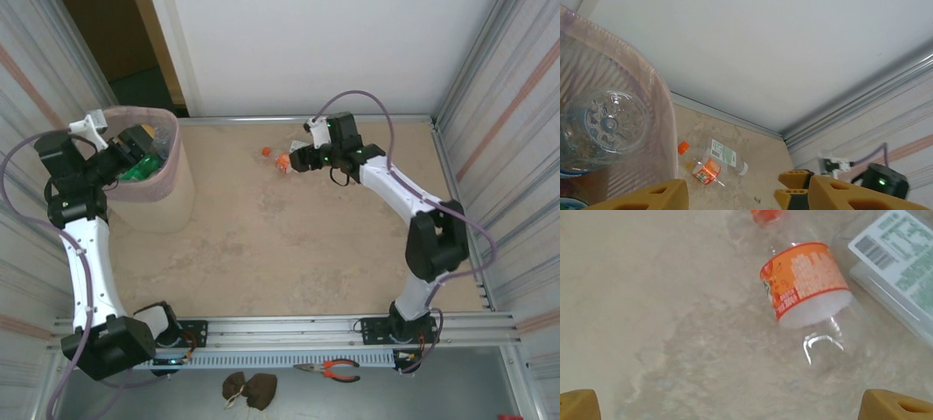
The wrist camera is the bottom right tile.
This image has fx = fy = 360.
<question>Give me the side offset to the orange bottle at x=799, y=279, measured from the fingertips. A rough figure will do.</question>
<answer>right by 5 cm</answer>
<question>how far forward along the approach axis is the orange bottle at x=799, y=279 relative to the finger tips
A rough figure will do.</question>
<answer>15 cm</answer>
